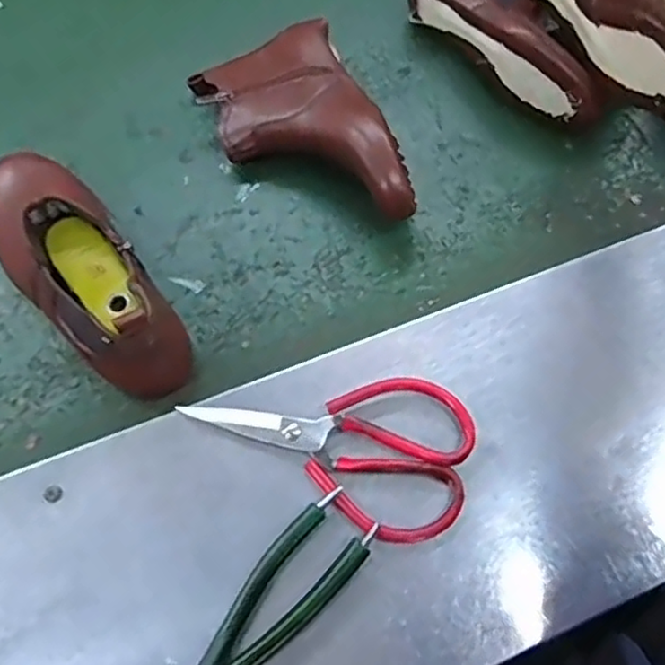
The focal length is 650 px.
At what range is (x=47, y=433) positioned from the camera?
51.3cm

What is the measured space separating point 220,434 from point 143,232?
20.9 centimetres

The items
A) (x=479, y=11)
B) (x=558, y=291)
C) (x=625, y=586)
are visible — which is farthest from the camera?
(x=479, y=11)

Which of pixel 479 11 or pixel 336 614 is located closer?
pixel 336 614

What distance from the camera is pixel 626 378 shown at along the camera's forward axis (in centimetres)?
47.5

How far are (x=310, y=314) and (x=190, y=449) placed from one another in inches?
5.45

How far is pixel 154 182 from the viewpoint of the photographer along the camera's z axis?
600 millimetres

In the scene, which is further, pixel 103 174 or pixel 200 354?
pixel 103 174

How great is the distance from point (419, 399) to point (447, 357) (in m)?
0.039

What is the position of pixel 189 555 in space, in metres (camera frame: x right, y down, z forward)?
(-0.092, 0.145, 0.459)

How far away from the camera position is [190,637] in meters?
0.441

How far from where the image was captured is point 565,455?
0.460 meters

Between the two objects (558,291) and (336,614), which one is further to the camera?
(558,291)

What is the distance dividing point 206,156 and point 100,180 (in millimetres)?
96

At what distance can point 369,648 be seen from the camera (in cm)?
43.9

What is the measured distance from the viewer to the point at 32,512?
0.470 m

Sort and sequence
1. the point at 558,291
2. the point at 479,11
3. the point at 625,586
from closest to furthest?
1. the point at 625,586
2. the point at 558,291
3. the point at 479,11

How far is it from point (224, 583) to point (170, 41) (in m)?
0.520

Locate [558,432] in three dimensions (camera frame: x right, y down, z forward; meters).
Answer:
(0.165, 0.071, 0.466)

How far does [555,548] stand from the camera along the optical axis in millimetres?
443

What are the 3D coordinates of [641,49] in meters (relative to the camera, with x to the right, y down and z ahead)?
(0.250, -0.229, 0.484)

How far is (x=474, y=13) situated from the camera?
1.865 feet

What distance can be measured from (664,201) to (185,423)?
1.463 ft
